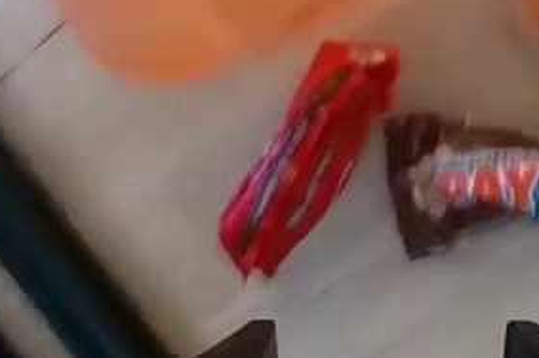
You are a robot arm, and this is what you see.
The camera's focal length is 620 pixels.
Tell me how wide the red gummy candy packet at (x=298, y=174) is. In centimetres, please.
2.3 cm

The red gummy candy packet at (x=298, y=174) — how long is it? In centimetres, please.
7.4 cm

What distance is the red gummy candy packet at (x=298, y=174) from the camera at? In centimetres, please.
16.7 cm

